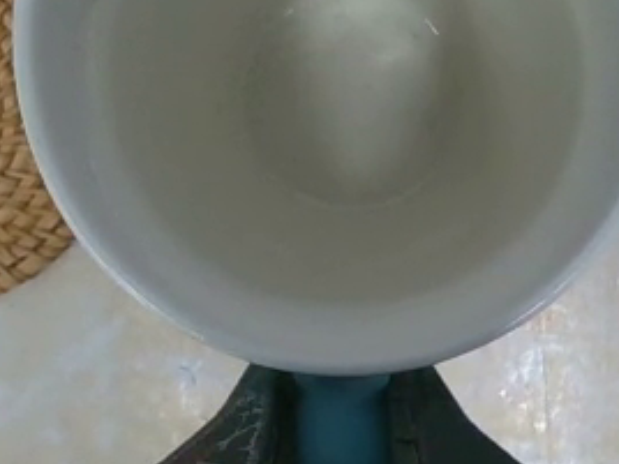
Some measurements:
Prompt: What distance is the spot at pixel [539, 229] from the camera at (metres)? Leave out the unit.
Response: 0.114

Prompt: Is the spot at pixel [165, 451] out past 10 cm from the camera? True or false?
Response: true

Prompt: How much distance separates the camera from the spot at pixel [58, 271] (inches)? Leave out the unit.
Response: 10.1

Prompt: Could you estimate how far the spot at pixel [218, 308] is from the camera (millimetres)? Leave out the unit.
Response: 113

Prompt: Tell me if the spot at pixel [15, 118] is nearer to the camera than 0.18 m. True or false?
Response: false

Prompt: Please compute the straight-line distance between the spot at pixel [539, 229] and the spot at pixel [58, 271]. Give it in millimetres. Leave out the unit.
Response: 174

